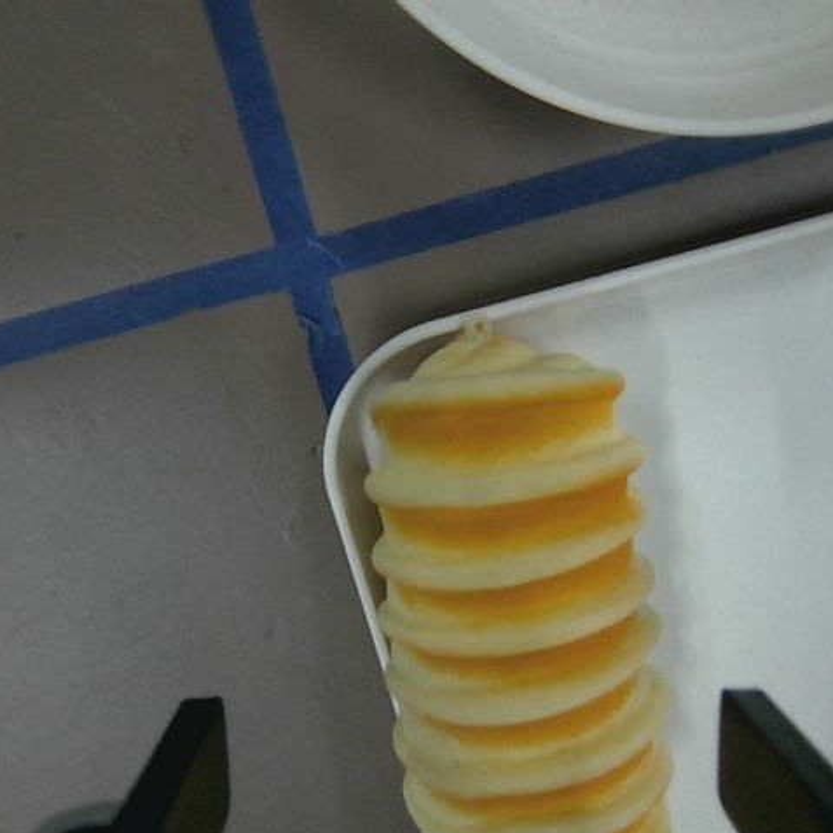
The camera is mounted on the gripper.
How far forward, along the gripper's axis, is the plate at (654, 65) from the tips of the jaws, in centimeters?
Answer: 3.3 cm more.
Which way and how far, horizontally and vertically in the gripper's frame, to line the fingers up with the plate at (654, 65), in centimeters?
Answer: Move the gripper 4.2 cm to the right and 13.3 cm up.
